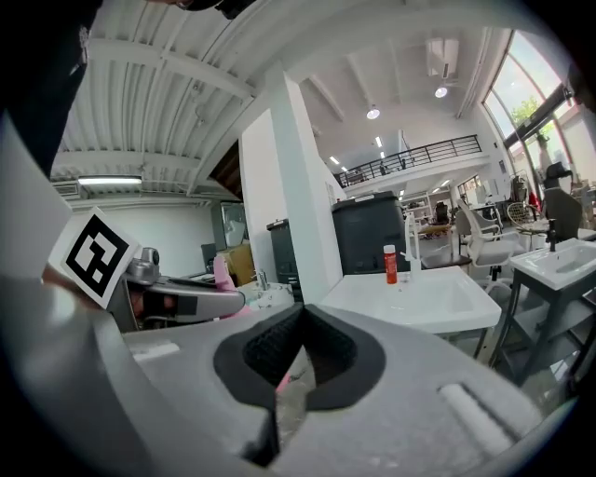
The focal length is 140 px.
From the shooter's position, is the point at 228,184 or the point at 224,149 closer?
the point at 224,149

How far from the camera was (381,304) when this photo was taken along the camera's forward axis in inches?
20.59

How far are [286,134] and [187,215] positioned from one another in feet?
12.235

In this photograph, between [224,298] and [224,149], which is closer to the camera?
[224,298]

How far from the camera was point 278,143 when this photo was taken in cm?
90.4

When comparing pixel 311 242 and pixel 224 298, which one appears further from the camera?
pixel 311 242

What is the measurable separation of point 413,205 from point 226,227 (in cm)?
607.5

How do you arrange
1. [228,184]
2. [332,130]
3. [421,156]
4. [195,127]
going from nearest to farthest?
[195,127] → [228,184] → [421,156] → [332,130]

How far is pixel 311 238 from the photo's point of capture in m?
0.836

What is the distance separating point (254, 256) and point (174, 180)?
2.963 m

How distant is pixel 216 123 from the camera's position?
148.6 cm

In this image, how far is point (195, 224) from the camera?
3.313m

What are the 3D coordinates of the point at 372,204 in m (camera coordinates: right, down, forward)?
(0.517, -0.223, 0.918)

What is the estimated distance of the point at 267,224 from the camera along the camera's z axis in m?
1.685

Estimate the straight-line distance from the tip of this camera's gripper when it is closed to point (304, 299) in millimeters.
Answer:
892

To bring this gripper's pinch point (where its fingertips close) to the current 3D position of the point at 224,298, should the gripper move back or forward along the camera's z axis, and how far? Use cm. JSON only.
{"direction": "forward", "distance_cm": 2.3}

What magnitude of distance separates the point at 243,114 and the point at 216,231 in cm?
191.3

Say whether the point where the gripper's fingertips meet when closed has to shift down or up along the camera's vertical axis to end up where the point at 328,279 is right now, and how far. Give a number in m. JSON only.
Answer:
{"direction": "down", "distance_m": 0.209}

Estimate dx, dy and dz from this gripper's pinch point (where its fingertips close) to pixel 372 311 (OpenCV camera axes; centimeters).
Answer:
(30.1, 25.4, 38.9)

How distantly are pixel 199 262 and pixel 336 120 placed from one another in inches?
258.56

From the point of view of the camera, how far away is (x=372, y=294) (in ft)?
2.044

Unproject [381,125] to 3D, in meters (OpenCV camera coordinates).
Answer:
(3.144, -4.269, 4.140)

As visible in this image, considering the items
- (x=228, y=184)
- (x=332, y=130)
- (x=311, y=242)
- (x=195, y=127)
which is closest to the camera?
(x=311, y=242)

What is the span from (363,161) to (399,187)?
1.852 metres

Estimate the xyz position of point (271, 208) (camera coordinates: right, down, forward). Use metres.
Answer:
(-0.362, -0.357, 1.766)

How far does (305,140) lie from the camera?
87.2 cm

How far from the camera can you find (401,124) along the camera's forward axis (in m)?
3.755
